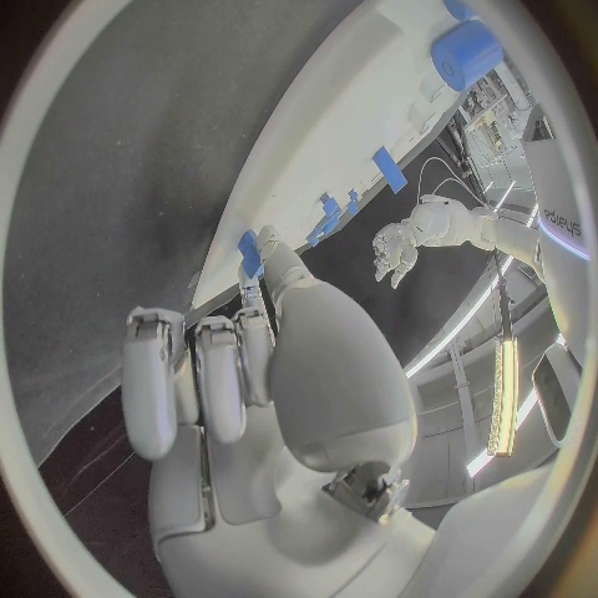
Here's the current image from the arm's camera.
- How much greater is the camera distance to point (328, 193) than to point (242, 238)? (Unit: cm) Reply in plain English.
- 2.2 centimetres farther.
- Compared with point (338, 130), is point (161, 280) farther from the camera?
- yes
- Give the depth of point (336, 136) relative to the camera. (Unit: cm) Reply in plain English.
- Point (336, 136) sits about 6.9 centimetres away.
